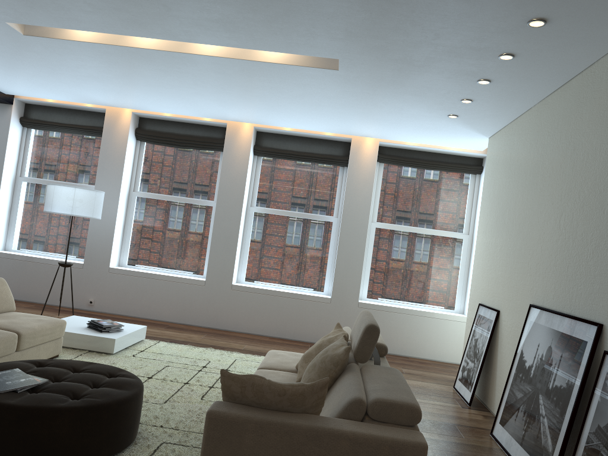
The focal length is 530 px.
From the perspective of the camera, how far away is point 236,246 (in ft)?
25.1

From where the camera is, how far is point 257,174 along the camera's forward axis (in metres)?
8.04

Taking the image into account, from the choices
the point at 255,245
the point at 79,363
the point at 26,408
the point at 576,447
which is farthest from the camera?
the point at 255,245

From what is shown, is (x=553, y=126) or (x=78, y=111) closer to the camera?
(x=553, y=126)

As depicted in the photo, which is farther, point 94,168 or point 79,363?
point 94,168

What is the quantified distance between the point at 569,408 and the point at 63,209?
583 cm

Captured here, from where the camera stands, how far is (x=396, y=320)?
7.48 metres

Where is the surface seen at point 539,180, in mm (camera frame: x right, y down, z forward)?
(2093, -425, 4681)

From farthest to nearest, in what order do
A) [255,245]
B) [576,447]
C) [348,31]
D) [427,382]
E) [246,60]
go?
1. [255,245]
2. [427,382]
3. [246,60]
4. [348,31]
5. [576,447]

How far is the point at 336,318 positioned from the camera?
753 cm

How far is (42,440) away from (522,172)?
4562 mm

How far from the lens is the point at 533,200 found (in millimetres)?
4757

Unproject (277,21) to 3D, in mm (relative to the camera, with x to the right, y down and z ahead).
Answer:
(-196, -1532, 3909)

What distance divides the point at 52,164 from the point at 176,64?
160 inches

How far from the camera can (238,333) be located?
750cm

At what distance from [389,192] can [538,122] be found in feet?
10.5

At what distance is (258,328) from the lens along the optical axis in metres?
7.59

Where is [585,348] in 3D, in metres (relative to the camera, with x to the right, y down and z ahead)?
(1.81, 0.78, 3.38)

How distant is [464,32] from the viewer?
3.67 m

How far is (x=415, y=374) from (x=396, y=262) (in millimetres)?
1923

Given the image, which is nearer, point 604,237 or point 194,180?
point 604,237

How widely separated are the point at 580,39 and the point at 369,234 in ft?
15.2

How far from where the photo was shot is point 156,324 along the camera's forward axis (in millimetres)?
7386
